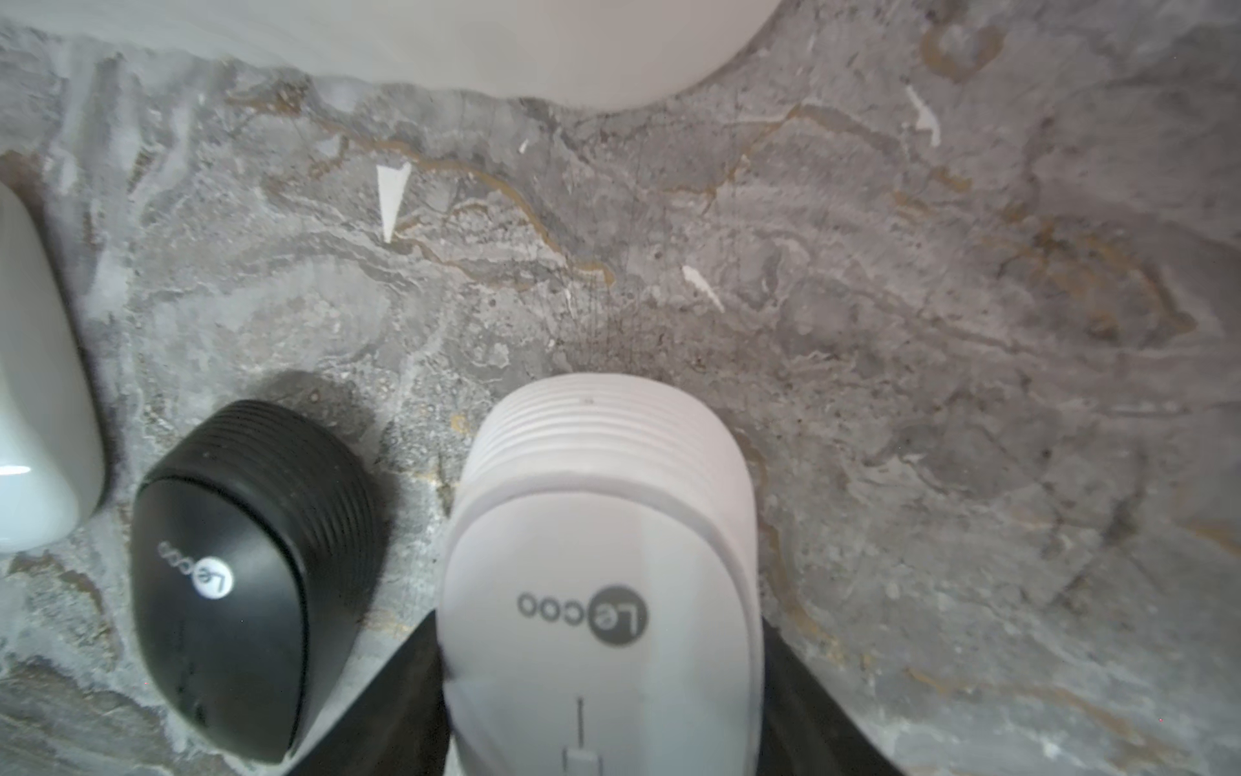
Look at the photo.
- Give me a length estimate for the mouse at pixel (x=256, y=540).
- 79 millimeters
